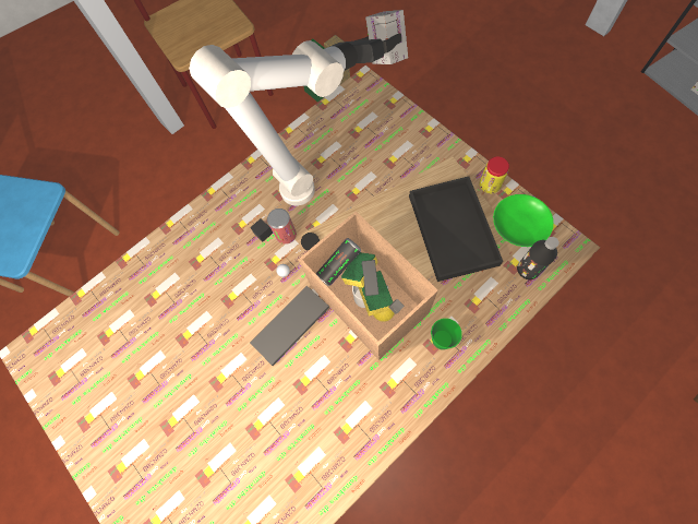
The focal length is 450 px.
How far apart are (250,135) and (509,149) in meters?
1.71

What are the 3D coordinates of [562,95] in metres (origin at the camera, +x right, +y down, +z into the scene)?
(1.176, -0.917, 2.473)

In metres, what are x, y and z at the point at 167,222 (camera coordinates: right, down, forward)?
(-0.593, -0.130, 1.465)

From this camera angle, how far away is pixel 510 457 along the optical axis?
6.070 ft

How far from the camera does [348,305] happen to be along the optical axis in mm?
1320

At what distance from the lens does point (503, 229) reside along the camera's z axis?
1.36m

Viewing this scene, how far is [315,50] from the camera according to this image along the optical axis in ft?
3.32

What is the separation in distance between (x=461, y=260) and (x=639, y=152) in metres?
1.61

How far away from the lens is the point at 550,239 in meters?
1.14

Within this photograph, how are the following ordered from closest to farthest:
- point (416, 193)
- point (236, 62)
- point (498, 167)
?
point (236, 62)
point (498, 167)
point (416, 193)

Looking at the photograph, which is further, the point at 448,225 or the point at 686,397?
the point at 686,397

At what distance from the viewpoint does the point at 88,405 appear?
4.168 ft

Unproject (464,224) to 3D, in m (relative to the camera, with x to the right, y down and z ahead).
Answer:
(0.356, -0.116, 1.386)

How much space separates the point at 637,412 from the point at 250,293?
1682 millimetres

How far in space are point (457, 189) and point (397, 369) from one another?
1.967 ft

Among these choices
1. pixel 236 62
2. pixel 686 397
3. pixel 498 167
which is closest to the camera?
pixel 236 62

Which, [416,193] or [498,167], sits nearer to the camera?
[498,167]

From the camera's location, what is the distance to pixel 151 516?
1158 millimetres

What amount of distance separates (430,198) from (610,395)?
1.25 metres

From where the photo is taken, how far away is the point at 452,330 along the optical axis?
4.065 ft

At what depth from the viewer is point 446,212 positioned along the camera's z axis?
140.5 cm

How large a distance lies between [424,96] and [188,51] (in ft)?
4.14
